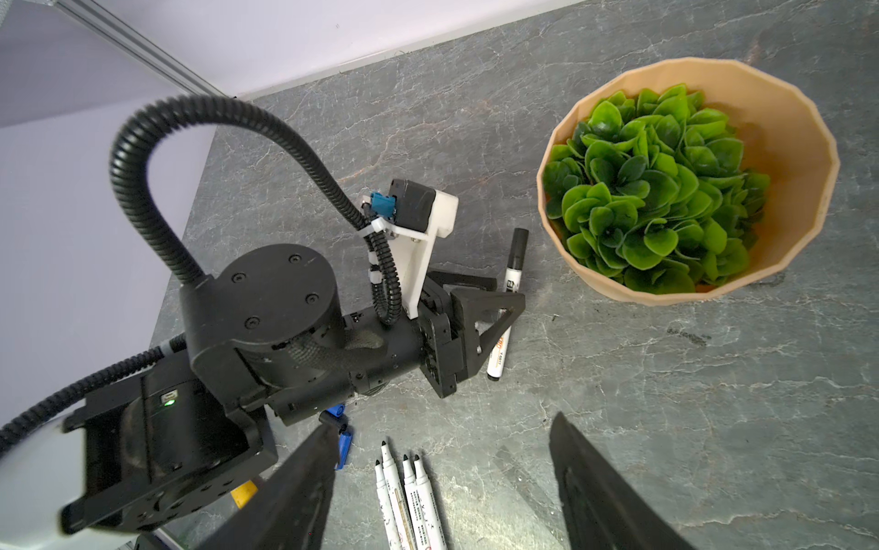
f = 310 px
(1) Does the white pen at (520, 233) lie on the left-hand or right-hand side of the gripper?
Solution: right
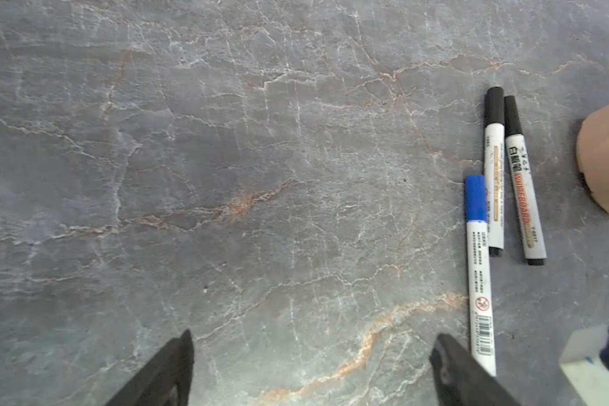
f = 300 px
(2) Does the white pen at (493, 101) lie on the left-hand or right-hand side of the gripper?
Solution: right
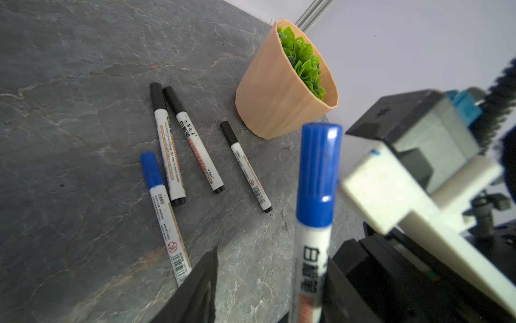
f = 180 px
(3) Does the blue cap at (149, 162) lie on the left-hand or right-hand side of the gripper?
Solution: left
